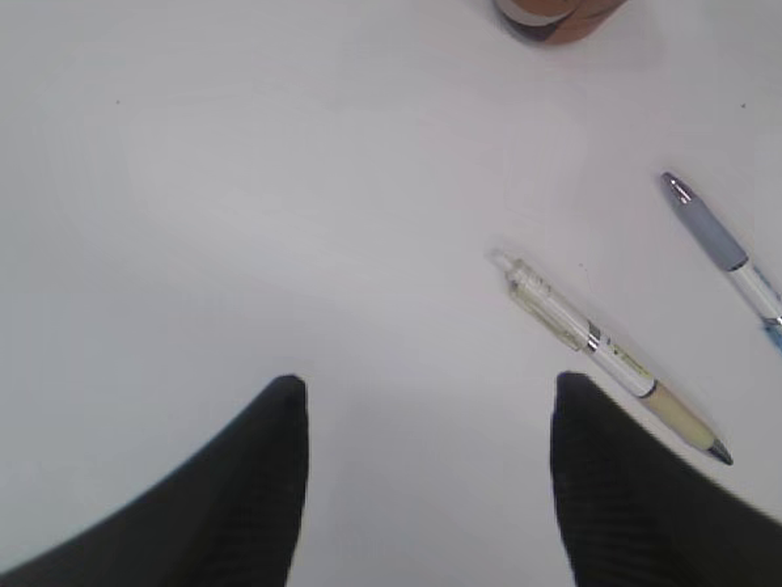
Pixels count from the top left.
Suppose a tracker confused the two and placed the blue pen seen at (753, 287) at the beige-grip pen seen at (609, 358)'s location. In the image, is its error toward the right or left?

left

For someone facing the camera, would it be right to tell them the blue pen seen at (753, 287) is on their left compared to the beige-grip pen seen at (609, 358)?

yes

